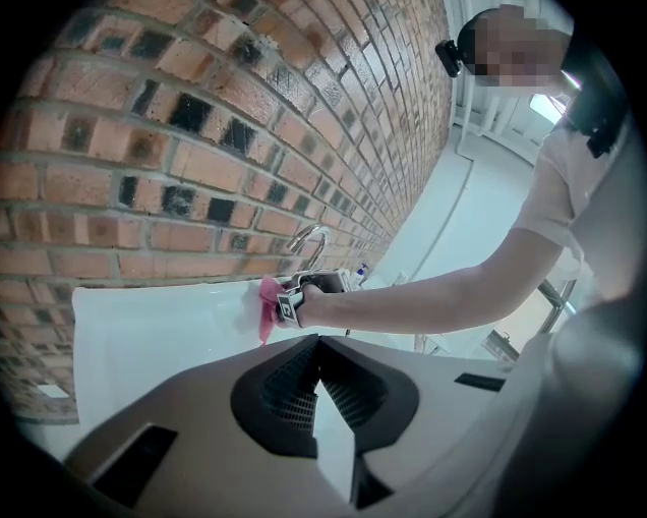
At what distance from the camera does the point at column 341, row 159 appear? Answer: 359mm.
Depth reading at the point at column 340, row 162? Answer: 363mm.
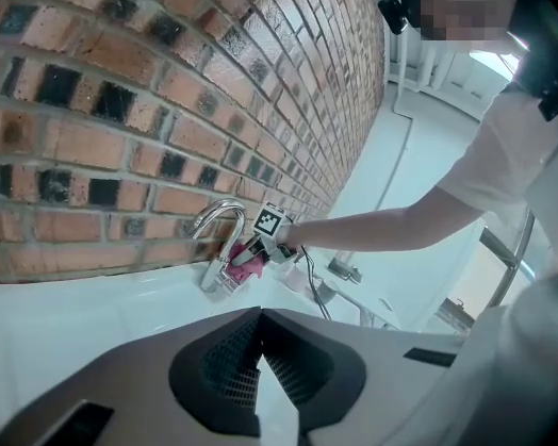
At what distance from the camera does the point at column 370, row 257 appear? Answer: 1414mm.
Depth reading at the point at column 274, row 165? Answer: 460mm.
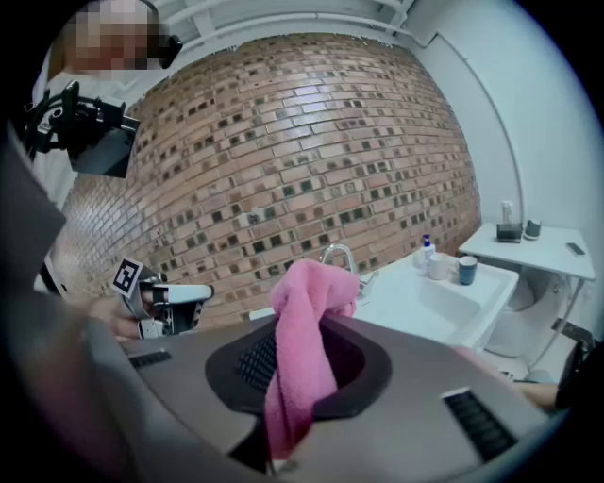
At what distance from the camera does the point at column 207, row 202 appear? Answer: 546mm.
Depth reading at the point at column 208, row 275? Answer: 591mm.
